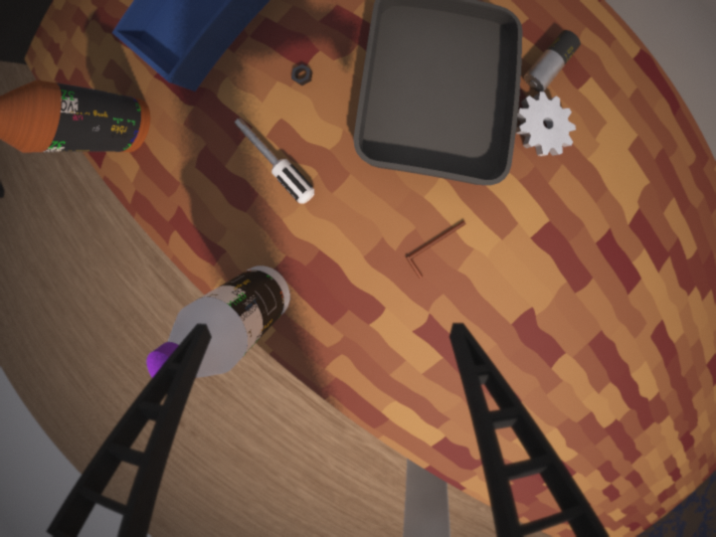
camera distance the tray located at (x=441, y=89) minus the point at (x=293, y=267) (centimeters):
-6.1
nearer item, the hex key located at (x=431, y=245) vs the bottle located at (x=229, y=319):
bottle
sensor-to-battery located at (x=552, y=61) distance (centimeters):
18.7
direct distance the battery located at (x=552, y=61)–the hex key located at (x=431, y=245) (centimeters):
19.5
